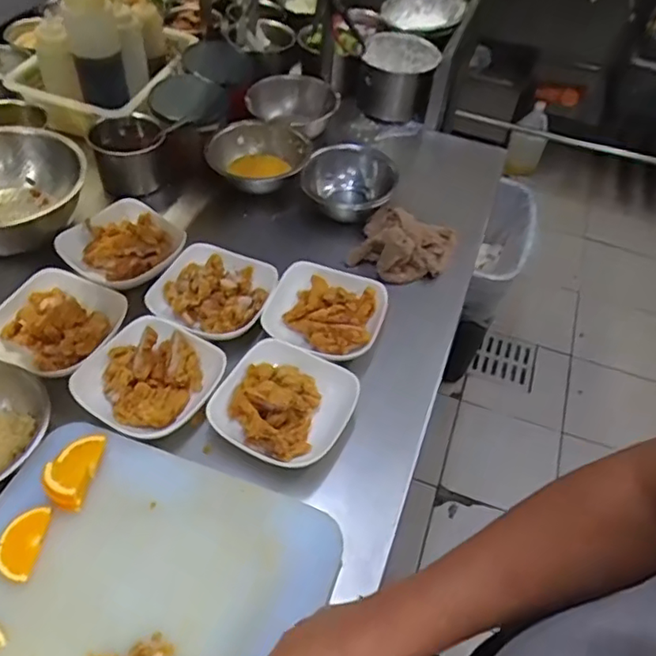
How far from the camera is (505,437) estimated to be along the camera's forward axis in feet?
6.16

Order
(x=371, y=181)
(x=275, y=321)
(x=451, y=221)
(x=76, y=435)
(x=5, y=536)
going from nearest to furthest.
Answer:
(x=5, y=536) → (x=76, y=435) → (x=275, y=321) → (x=371, y=181) → (x=451, y=221)

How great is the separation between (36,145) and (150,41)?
33.6 cm

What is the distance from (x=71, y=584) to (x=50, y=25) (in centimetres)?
89.6

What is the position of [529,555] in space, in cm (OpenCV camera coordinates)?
(14.2, 16.0, 41.1)

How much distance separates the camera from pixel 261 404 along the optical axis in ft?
2.22

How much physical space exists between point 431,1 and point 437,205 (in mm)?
498

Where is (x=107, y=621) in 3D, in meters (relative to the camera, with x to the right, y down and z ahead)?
(-0.209, 0.278, 0.552)

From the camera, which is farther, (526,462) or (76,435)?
(526,462)

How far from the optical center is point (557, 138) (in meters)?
2.46

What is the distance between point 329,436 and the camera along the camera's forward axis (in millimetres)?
683

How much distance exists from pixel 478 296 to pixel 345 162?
25.34 inches

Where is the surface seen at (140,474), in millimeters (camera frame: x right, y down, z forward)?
(-198, 155, 616)

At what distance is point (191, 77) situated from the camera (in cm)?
104.2

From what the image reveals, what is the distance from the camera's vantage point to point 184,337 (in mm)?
733

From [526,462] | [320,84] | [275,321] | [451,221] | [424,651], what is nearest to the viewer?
[424,651]

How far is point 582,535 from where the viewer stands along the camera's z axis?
40.4 centimetres

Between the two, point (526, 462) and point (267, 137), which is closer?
point (267, 137)

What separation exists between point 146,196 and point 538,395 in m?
1.38

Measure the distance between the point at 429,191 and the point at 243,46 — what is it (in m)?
0.53

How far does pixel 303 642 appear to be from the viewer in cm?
46.5

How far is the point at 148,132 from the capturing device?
997 millimetres

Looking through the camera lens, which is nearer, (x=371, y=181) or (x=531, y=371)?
(x=371, y=181)
